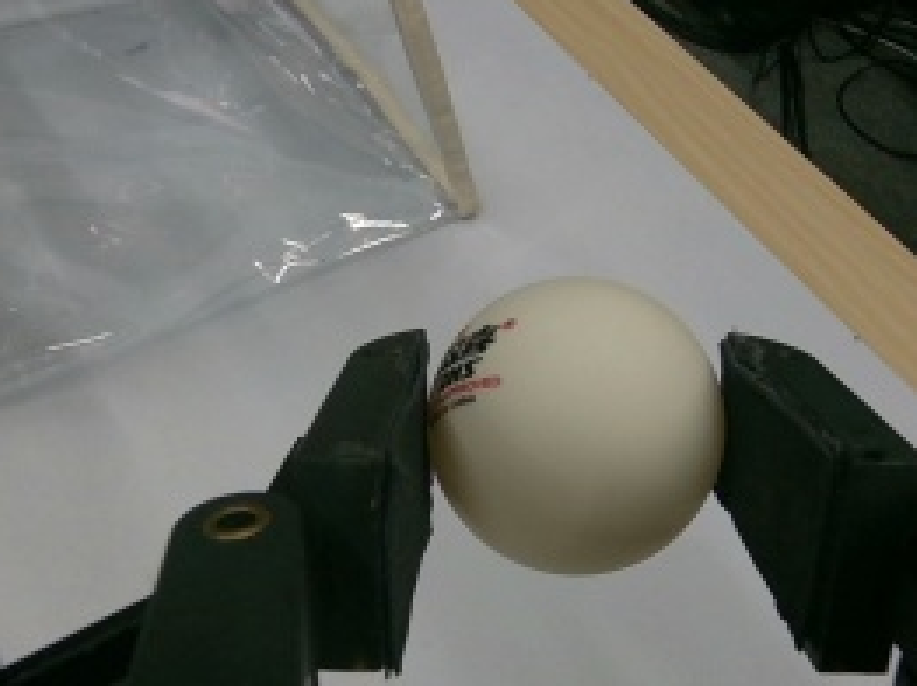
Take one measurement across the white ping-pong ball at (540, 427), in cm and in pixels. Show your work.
True size ≈ 3.4 cm
Edges: (432, 427), (722, 427)
Apparent size = 722 - 432 = 290 px
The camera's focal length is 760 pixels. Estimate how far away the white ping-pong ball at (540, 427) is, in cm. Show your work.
Depth = focal length * true size / apparent size = 760 * 3.4 / 290 = 8.9 cm
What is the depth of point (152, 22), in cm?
38.0
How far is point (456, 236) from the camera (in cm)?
33.8
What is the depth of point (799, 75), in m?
1.52
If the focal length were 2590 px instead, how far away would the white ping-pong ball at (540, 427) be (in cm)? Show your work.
Depth = focal length * true size / apparent size = 2590 * 3.4 / 290 = 30.4 cm
